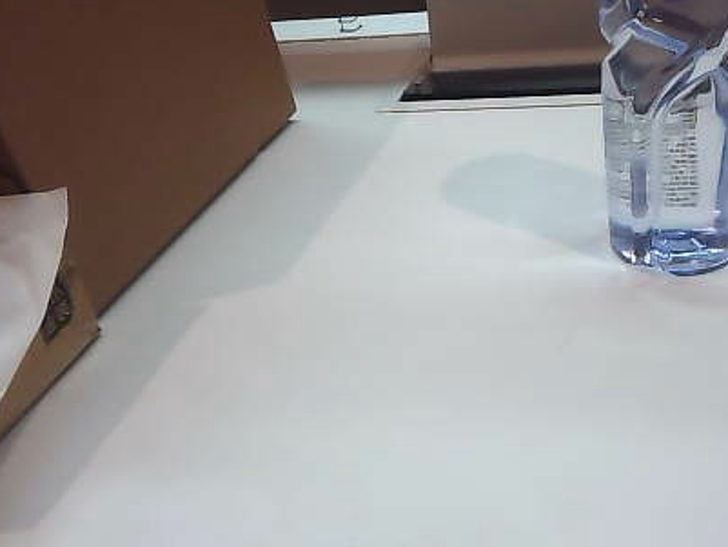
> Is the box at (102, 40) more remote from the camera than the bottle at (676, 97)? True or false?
true
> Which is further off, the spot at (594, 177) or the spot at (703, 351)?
The spot at (594, 177) is the farther one.
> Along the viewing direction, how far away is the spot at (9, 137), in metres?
About 0.356 m.
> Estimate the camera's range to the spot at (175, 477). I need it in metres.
Around 0.312 m.
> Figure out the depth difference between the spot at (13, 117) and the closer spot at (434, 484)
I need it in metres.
Around 0.075 m, I think.
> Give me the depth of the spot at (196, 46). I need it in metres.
About 0.466 m.
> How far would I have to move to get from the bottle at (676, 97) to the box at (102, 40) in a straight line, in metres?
~0.262 m
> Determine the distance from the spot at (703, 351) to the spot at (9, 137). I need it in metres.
roughly 0.290 m
